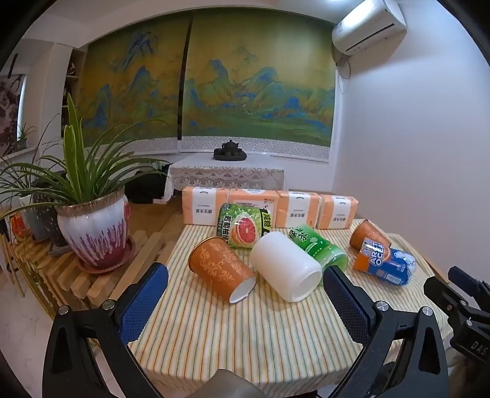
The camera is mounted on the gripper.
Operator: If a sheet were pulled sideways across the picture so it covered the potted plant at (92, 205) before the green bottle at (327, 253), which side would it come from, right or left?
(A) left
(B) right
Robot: (A) left
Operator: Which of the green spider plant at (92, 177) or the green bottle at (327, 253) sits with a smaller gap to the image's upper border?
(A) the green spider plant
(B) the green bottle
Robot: (A) the green spider plant
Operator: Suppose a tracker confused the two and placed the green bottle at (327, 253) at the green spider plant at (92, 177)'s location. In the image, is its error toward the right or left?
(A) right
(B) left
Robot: (B) left
